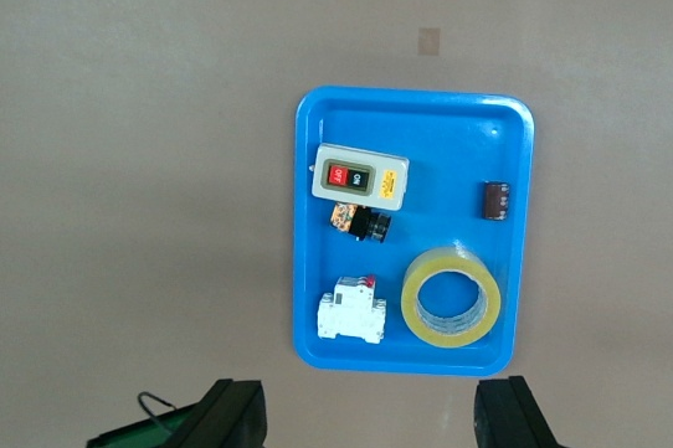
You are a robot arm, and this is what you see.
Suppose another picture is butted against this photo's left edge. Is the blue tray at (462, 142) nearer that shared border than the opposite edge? No
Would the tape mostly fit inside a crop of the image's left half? No
